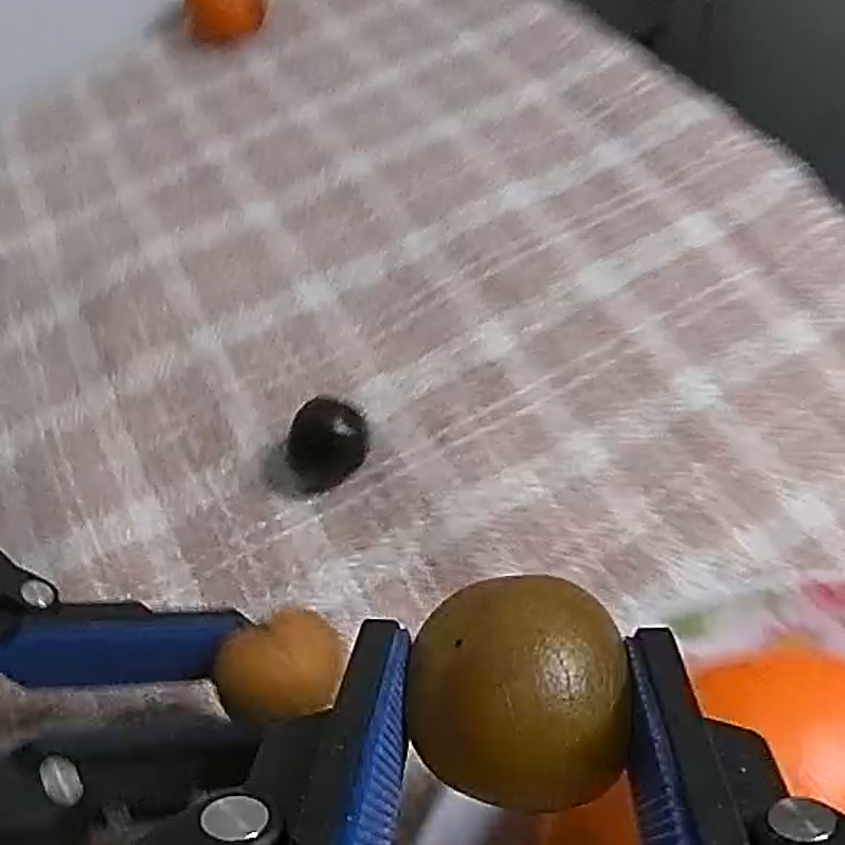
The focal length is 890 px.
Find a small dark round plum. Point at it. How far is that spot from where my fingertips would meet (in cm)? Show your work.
Where the fingertips would meet: pixel (514, 671), depth ≈ 12.9 cm
Small dark round plum: pixel (327, 444), depth ≈ 23.4 cm
Ahead = object depth - fingertip depth = 23.4 - 12.9 = 10.5 cm
Right of the fingertips ≈ -4.9 cm
Down from the fingertips ≈ -3.2 cm
Straight-line distance = √(ahead² + right² + down²) = √(10.5² + (-4.9)² + (-3.2)²) = 12.0 cm
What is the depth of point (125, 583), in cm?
23.2
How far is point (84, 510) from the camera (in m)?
0.244
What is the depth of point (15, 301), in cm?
29.2
